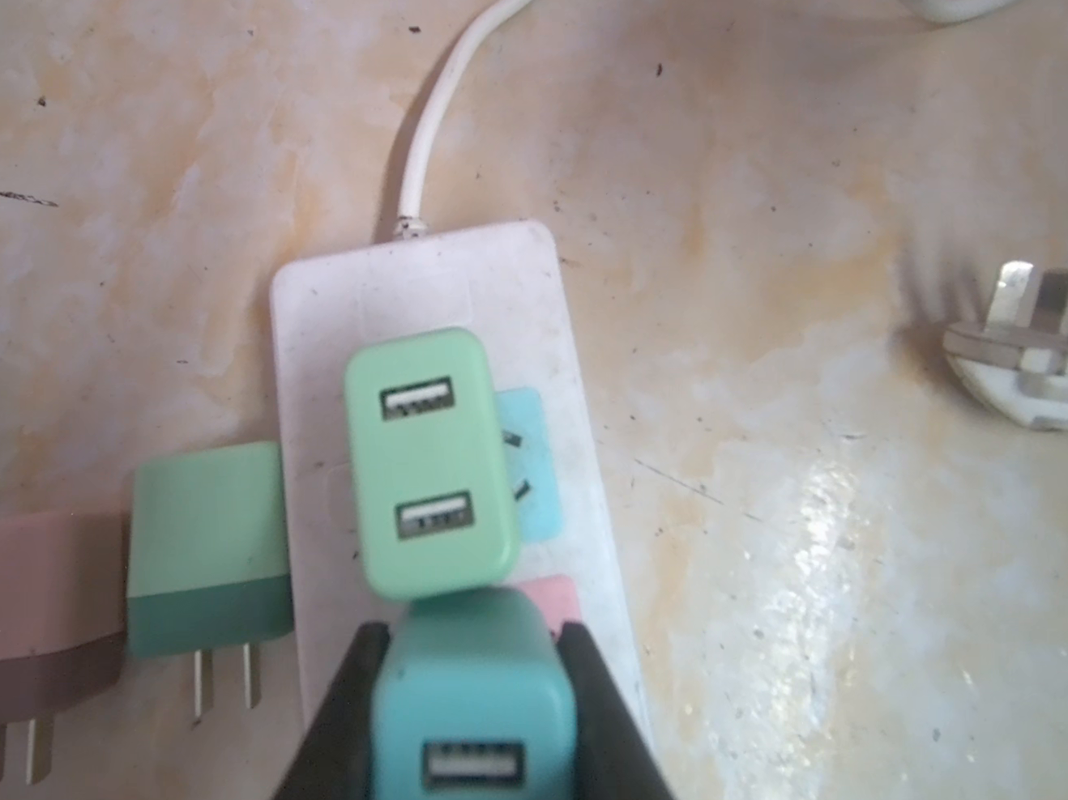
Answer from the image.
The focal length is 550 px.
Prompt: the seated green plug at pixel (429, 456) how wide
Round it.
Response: Maybe 1 in.

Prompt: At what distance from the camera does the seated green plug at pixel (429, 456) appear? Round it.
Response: I'd say 4 in.

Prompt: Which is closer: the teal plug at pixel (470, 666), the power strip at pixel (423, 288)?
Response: Closer: the teal plug

